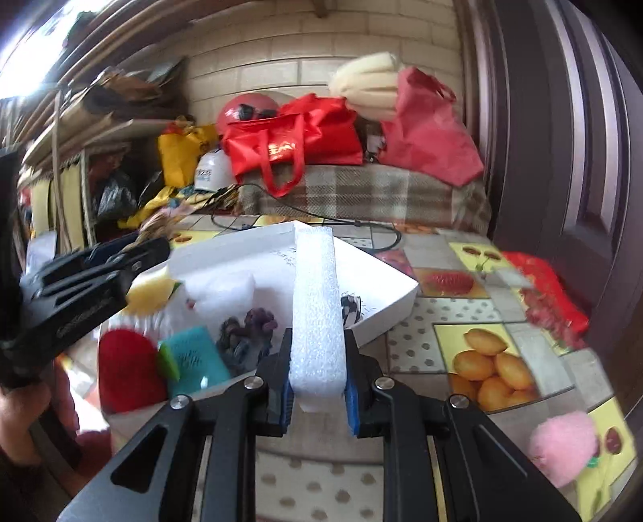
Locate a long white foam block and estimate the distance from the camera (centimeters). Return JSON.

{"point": [316, 309], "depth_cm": 10}

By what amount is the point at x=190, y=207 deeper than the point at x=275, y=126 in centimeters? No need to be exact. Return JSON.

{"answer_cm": 15}

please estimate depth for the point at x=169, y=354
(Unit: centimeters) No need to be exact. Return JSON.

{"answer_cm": 13}

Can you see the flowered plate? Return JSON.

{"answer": false}

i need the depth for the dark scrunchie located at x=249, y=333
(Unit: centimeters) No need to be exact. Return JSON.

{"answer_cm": 20}

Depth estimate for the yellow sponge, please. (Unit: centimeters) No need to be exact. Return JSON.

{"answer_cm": 20}

